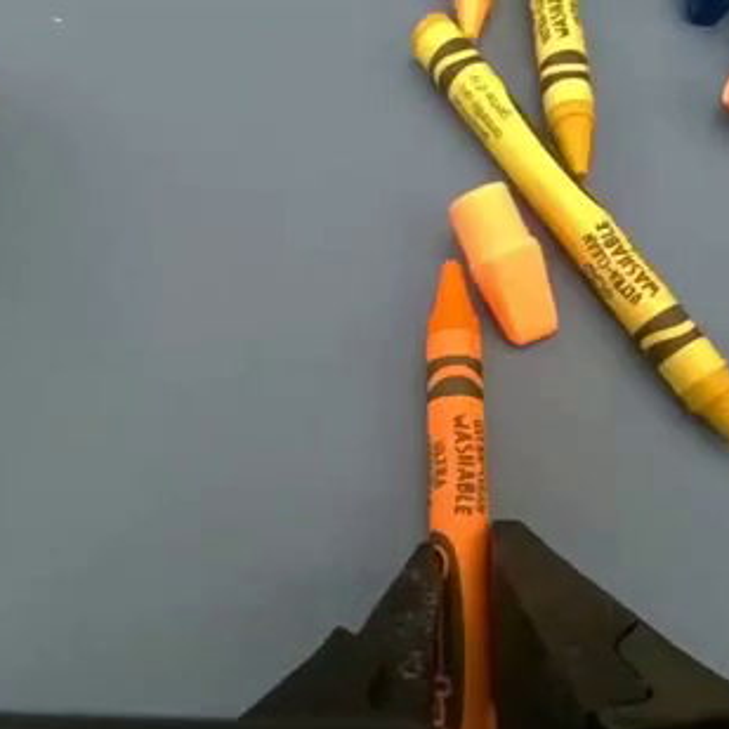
The orange crayon at x=456, y=449 stays where it is. Does the yellow crayon at x=588, y=234 need to be moved left or right to reach it?
Answer:
Left
Starting from the orange crayon at x=456, y=449, which way in the image do you go to reach the yellow crayon at x=588, y=234: up or down?
Answer:
Up
Ignoring left and right, is the short orange stub up or down from the orange crayon at x=456, y=449 in the picture?
Answer:
Up
